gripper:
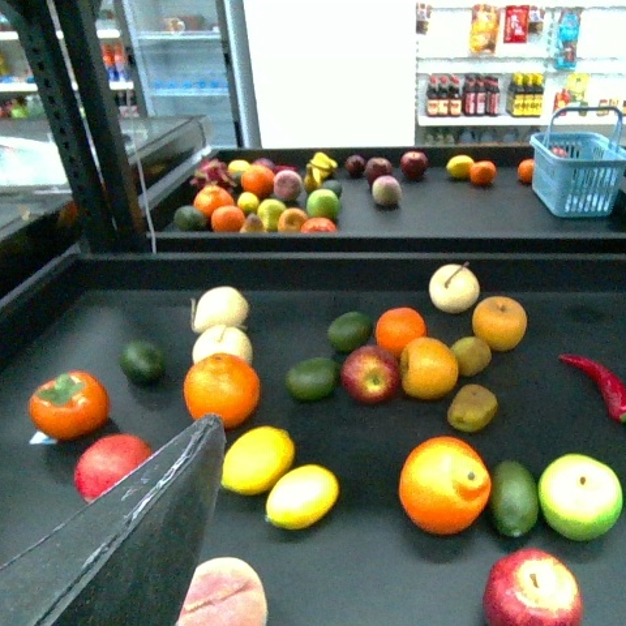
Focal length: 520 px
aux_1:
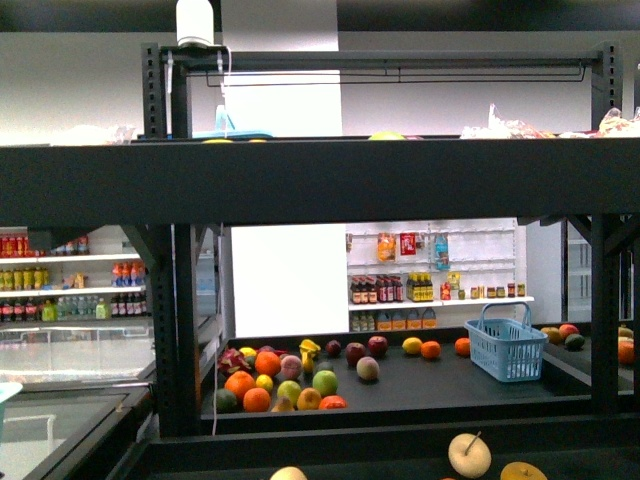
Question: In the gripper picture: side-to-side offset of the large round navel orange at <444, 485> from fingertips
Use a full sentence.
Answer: The left/right displacement of the large round navel orange at <444, 485> relative to the tool tip is 4.5 cm to the right.

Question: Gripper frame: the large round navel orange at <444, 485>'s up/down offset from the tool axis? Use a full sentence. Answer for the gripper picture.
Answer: Looking through the wrist camera, the vertical separation between the gripper's forward line and the large round navel orange at <444, 485> is 32.5 cm down.

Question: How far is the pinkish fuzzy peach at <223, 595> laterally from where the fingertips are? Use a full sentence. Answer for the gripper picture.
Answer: Taken left-right from the claw, the pinkish fuzzy peach at <223, 595> is located 14.6 cm to the left.

